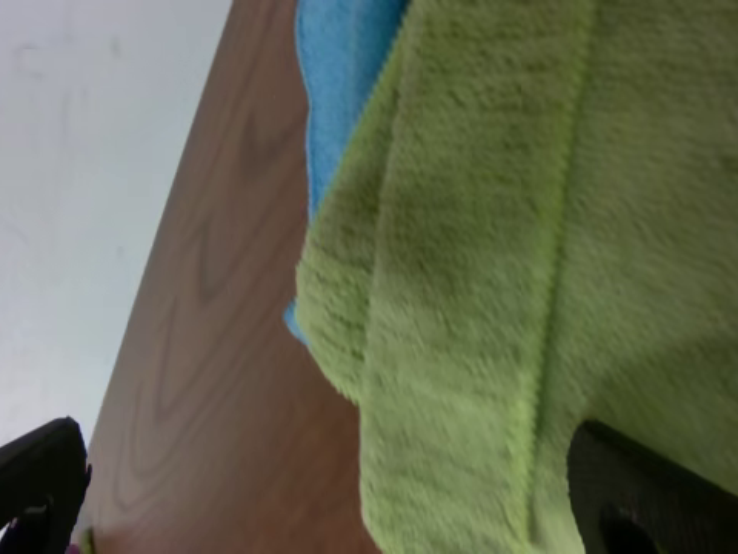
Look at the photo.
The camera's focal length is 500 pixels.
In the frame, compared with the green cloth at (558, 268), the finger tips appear lower.
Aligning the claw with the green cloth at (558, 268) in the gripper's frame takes 5 centimetres to the right and 3 centimetres up.
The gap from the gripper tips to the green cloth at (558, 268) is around 6 centimetres.
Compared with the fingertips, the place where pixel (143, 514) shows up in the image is lower.
